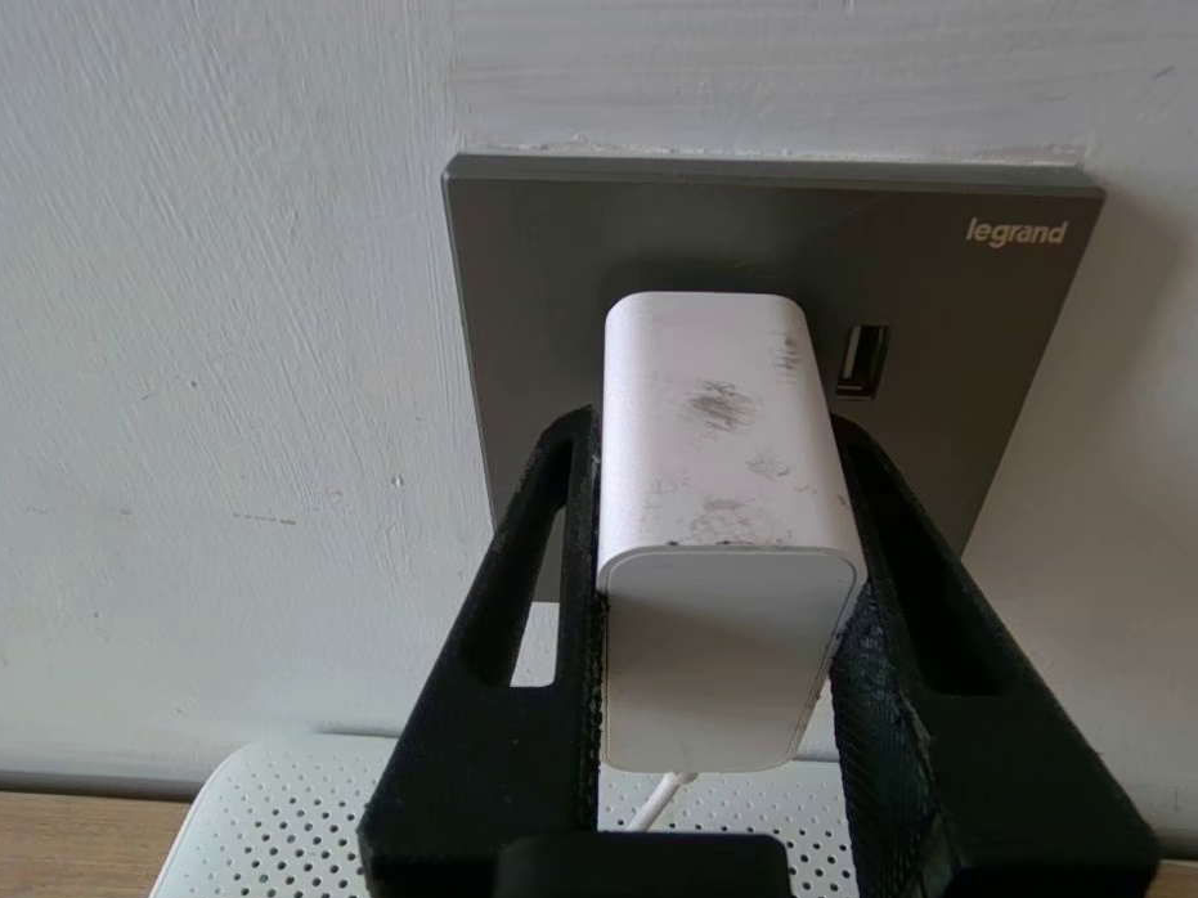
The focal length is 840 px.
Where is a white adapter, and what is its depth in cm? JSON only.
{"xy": [731, 564], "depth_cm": 8.9}
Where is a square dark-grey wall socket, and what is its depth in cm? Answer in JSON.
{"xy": [920, 252], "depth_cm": 10.8}
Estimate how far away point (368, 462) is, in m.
0.153
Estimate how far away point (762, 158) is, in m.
0.109
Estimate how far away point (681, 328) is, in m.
0.109
